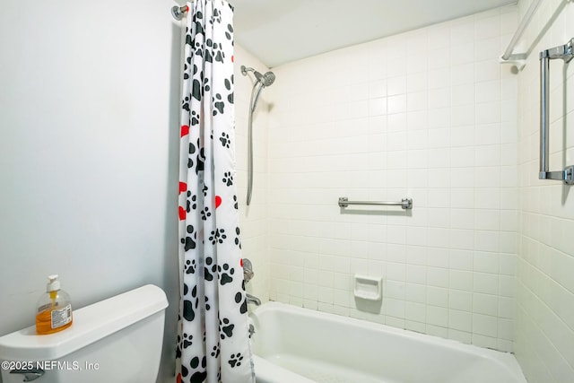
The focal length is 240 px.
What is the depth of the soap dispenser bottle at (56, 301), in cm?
70.5
